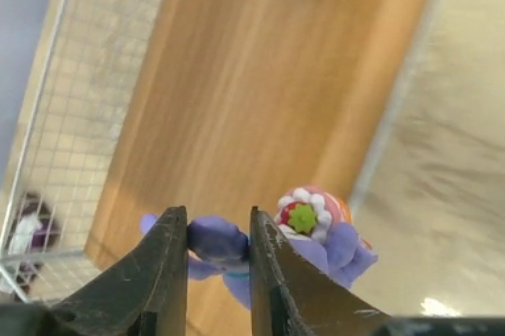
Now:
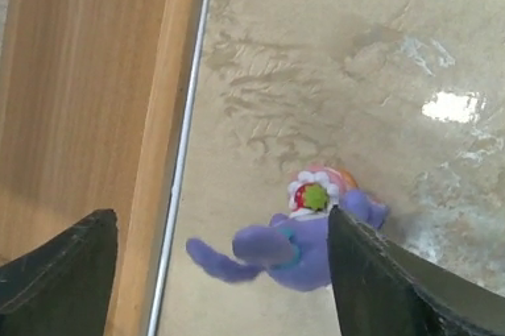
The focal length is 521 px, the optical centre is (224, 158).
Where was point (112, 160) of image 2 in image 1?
[266, 207]
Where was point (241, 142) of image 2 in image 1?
[424, 232]
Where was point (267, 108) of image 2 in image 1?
[462, 207]
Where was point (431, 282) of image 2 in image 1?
on the gripper
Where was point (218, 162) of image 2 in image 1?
[389, 244]
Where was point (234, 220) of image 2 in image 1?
[397, 308]
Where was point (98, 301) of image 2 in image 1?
on the gripper
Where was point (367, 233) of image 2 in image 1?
on the gripper
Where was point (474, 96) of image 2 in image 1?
out of view
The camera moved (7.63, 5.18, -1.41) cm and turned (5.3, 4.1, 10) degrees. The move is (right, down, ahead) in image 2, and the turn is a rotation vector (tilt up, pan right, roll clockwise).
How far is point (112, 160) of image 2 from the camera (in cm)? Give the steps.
Same point in image 1: (266, 207)
Lens distortion: small
Without the rotation = (266, 207) rotated by (-5.3, -4.1, -10) degrees = (241, 251)
Disparity in x = 241 - 112 = 129 px
Pixels from centre = 241 - 224 = 17 px
Depth = (focal length × move right - pixels from centre × move ahead) / disparity = (521 × 7.63 - 17 × (-1.41)) / 129 = (3975.23 - (-23.97)) / 129 = 3999.2 / 129 = 31.0 cm
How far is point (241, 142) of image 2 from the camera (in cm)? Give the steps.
Same point in image 1: (424, 232)
Lens distortion: small
Without the rotation = (424, 232) rotated by (-5.3, -4.1, -10) degrees = (399, 247)
Disparity in x = 399 - 241 = 158 px
Pixels from centre = 399 - 224 = 175 px
Depth = (focal length × move right - pixels from centre × move ahead) / disparity = (521 × 7.63 - 175 × (-1.41)) / 158 = (3975.23 - (-246.75)) / 158 = 4221.98 / 158 = 26.7 cm
